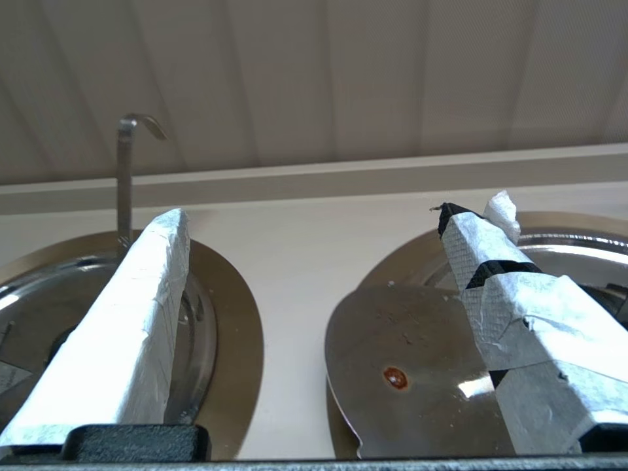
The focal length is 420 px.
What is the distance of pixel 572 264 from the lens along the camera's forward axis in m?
0.31

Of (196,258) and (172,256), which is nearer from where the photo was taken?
(172,256)

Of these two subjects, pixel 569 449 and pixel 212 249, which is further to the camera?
pixel 212 249

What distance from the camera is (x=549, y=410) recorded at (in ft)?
0.25

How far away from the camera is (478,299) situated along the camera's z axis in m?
0.10

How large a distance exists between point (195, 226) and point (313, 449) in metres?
0.21

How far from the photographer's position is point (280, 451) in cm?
22.4

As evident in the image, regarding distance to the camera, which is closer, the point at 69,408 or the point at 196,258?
the point at 69,408

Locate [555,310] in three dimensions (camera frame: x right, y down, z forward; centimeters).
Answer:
(4.7, 1.5, 8.5)

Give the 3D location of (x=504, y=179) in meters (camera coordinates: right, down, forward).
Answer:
(0.160, -0.047, 0.365)

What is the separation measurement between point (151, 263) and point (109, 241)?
272 millimetres

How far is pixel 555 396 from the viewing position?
73 mm

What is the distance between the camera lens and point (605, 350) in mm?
75

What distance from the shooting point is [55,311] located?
285 millimetres

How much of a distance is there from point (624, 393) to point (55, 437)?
86 millimetres

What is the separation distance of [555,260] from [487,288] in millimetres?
250

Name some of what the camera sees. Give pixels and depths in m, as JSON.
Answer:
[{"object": "folded-up lid", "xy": [413, 372], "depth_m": 0.239}]

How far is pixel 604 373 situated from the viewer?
0.07 meters
